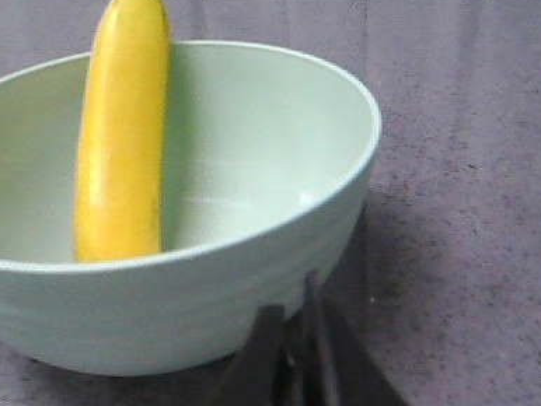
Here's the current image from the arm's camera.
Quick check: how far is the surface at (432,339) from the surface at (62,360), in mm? roughly 157 millimetres
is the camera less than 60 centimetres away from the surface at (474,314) yep
